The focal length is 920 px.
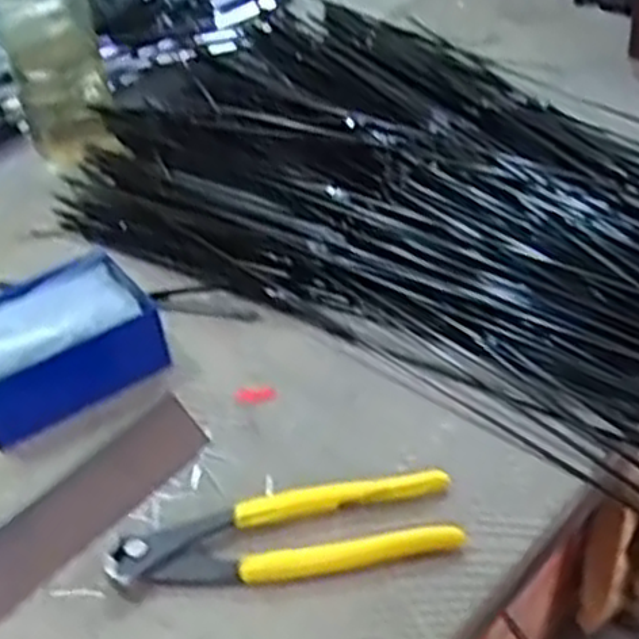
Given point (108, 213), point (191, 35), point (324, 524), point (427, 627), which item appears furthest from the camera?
point (191, 35)

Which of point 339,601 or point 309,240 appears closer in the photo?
point 339,601

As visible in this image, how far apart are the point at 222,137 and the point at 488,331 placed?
26.2cm

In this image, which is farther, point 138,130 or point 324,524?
point 138,130

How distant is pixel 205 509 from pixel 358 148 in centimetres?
27.7

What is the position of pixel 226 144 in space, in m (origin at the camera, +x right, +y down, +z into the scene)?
(-0.066, -0.126, 0.672)

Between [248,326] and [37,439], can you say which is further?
[248,326]

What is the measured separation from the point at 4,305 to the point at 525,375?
0.306 m

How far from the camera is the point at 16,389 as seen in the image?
1.687ft

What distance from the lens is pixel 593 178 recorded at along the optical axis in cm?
60.1

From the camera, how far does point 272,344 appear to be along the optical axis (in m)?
0.572

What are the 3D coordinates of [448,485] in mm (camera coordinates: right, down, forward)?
(66, 84, 462)

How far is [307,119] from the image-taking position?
2.144 feet

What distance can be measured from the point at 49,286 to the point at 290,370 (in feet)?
0.503

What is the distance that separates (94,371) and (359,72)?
32.6 centimetres

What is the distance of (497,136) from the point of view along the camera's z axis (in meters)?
0.642

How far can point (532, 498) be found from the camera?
0.456 meters

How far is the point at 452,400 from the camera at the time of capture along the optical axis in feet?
1.682

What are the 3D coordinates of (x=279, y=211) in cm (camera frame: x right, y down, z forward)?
(-2.6, -7.2, 62.3)

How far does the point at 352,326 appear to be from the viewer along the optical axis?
57.1 centimetres

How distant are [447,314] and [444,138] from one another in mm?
147

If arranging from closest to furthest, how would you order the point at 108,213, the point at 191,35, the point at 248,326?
the point at 248,326 < the point at 108,213 < the point at 191,35

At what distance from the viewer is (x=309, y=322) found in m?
0.583
